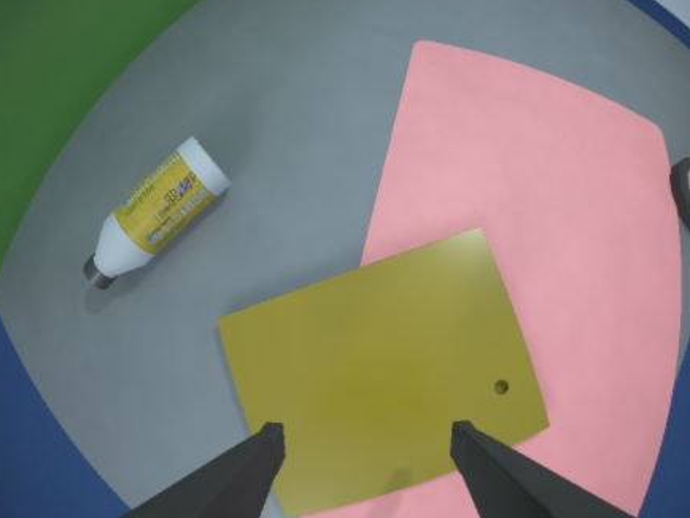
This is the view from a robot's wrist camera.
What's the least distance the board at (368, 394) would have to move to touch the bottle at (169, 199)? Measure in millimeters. 76 mm
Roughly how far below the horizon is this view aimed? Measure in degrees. 74°
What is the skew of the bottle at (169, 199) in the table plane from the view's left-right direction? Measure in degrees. 40°
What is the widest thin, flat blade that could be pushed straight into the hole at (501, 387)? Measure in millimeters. 11 mm
